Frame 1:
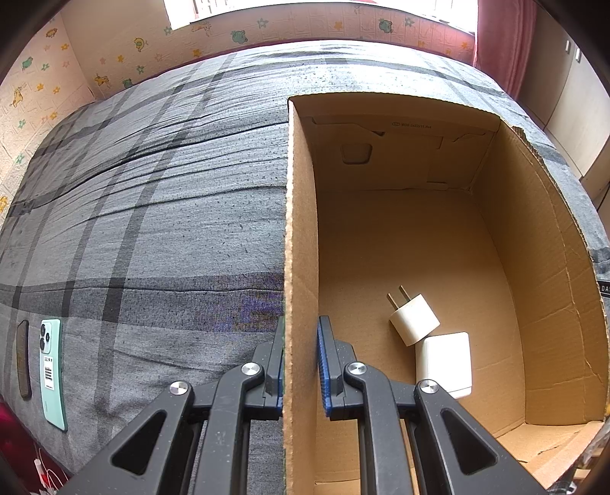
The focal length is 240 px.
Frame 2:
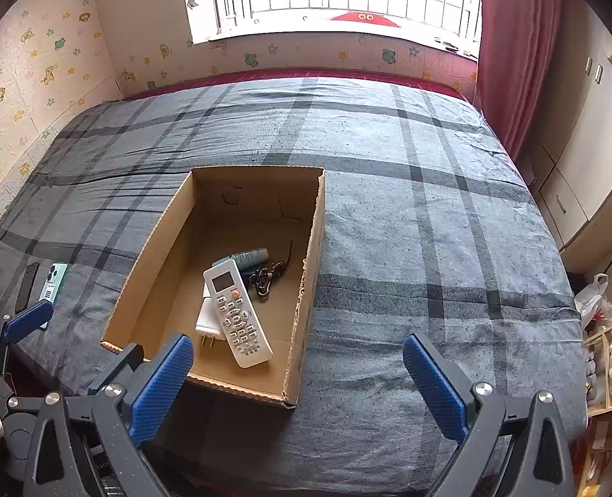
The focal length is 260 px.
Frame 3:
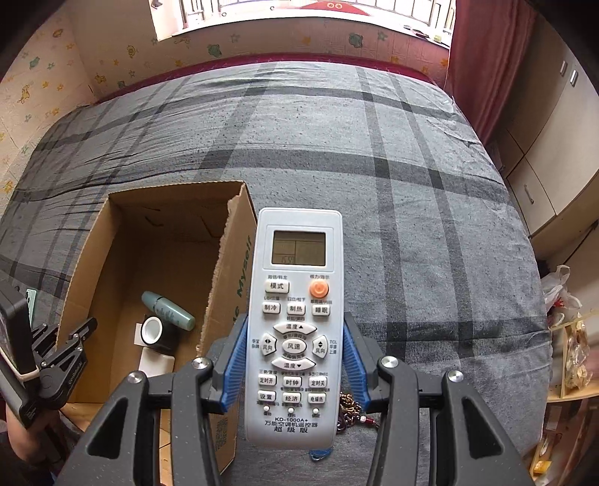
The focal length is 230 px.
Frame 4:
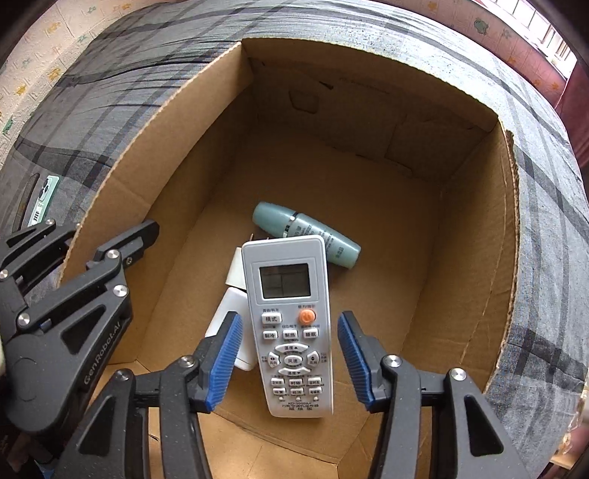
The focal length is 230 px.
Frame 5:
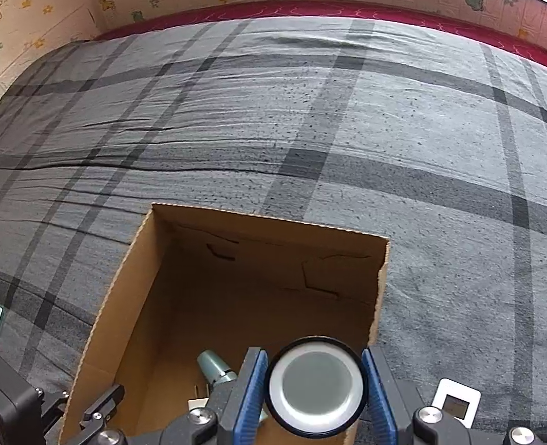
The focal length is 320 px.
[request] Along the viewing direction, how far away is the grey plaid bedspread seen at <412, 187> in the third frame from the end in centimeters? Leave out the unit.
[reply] 35.5
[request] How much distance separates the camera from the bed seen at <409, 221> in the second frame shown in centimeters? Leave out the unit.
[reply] 42.8
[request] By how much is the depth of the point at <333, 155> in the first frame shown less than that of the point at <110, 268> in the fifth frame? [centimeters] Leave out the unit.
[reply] 18.3
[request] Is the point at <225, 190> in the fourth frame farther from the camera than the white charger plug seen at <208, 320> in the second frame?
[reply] No
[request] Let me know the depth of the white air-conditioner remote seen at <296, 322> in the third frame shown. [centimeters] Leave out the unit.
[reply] 10.4
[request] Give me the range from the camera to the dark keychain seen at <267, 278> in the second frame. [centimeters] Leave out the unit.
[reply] 36.2
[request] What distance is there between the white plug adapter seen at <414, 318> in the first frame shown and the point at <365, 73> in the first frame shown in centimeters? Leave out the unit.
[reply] 54.3
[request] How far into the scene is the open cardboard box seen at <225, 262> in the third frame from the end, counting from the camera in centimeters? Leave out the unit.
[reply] 17.8
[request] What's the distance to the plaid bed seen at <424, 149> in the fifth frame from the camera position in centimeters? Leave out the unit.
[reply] 41.5
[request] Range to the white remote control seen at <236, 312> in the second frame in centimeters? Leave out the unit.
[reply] 29.7
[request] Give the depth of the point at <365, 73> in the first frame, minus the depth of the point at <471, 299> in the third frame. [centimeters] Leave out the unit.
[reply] 13.2
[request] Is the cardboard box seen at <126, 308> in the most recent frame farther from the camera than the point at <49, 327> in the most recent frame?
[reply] No
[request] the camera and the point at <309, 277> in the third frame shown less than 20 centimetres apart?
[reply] Yes
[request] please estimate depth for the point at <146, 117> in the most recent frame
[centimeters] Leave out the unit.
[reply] 57.9
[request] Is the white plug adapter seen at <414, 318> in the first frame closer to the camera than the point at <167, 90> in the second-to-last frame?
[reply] Yes
